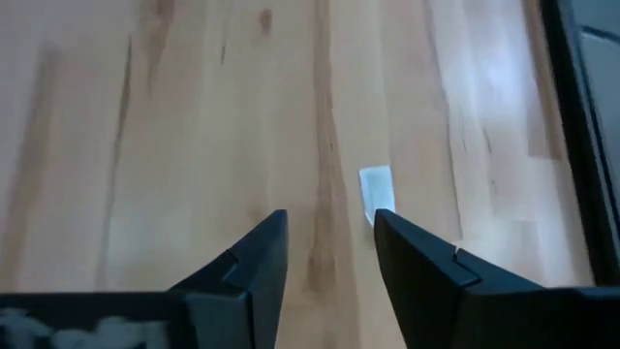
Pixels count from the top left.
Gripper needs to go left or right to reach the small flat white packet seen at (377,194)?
Right

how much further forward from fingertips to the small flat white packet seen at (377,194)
10.4 cm

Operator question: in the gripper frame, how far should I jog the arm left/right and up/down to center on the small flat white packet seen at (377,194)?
Right 3.6 cm, down 3.4 cm

